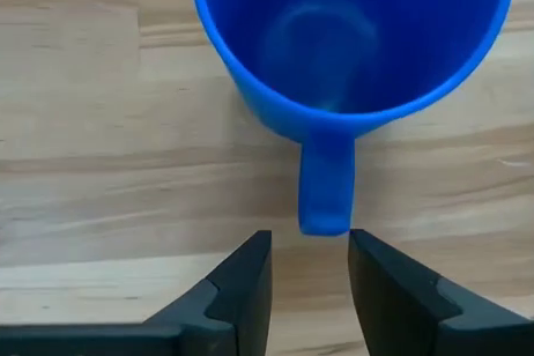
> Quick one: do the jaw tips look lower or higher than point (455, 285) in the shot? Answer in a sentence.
In the shot, the jaw tips appear higher than point (455, 285).
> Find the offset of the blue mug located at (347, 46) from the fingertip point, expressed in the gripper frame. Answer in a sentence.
Measured from the fingertips in the gripper frame, the blue mug located at (347, 46) lies 23 millimetres to the right, 53 millimetres up and 105 millimetres forward.
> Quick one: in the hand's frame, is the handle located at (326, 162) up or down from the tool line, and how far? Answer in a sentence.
In the end effector's frame, the handle located at (326, 162)'s up/down displacement from the approach line is 19 millimetres up.
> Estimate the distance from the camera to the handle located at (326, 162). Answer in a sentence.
The camera sees the handle located at (326, 162) at a depth of 121 millimetres.
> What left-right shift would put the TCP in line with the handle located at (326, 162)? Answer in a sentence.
Measured left/right from the fingertips, the handle located at (326, 162) sits 4 millimetres to the right.
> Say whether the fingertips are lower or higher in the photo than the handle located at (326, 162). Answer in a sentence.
In the photo, the fingertips appear lower than the handle located at (326, 162).
